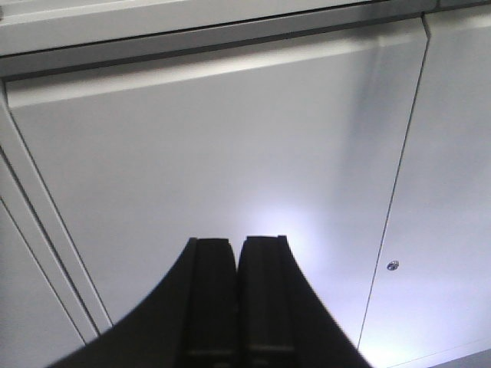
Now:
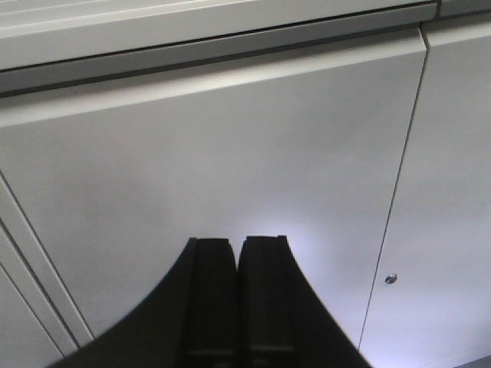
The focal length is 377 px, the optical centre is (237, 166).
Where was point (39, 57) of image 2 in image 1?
[52, 41]
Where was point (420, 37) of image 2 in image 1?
[421, 27]
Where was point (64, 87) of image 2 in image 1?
[75, 71]
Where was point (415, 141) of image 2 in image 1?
[416, 131]
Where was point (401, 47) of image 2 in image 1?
[402, 37]
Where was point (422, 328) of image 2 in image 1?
[423, 321]
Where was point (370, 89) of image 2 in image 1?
[372, 78]
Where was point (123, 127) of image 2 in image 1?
[131, 111]
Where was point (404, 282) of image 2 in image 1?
[406, 270]
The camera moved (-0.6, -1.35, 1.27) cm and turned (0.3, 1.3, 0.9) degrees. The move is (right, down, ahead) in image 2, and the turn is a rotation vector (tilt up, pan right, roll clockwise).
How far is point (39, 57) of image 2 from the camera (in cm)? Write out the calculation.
Match in image 1: (52, 41)
Lens distortion: small
With the camera's turn undone = (52, 41) rotated by (-0.3, -1.3, -0.9) degrees = (40, 45)
Disparity in y = 45 - 57 = -12 px
Pixels from centre = 45 - 166 = -121 px
Depth = (focal length * move down - pixels from centre * move ahead) / disparity = (377 * (-1.35) - (-121) * 1.27) / (-12) = (-508.95 - (-153.67)) / (-12) = -355.28 / (-12) = 29.6 cm
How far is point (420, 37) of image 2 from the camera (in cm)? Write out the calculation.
Match in image 1: (421, 27)
Lens distortion: small
With the camera's turn undone = (421, 27) rotated by (-0.3, -1.3, -0.9) degrees = (408, 28)
Disparity in x = 408 - 420 = -12 px
Pixels from centre = 408 - 237 = 171 px
Depth = (focal length * move right - pixels from centre * move ahead) / disparity = (377 * (-0.6) - 171 * 1.27) / (-12) = (-226.2 - 217.17) / (-12) = -443.37 / (-12) = 36.9 cm
